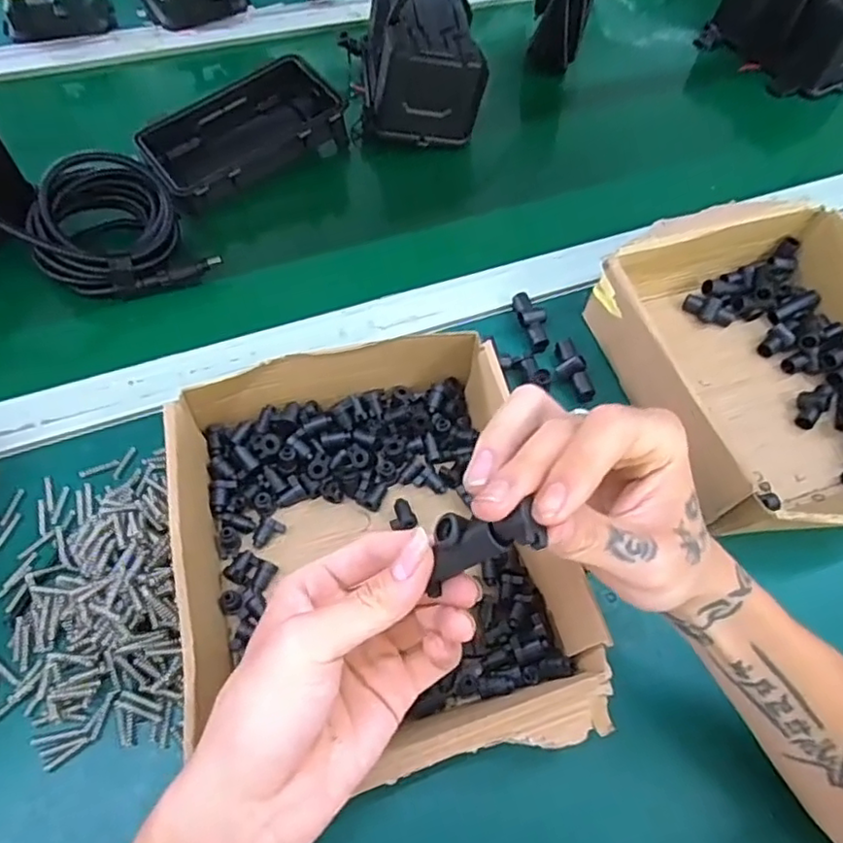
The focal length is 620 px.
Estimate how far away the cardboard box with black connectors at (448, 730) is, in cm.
36.0
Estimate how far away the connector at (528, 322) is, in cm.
48.8
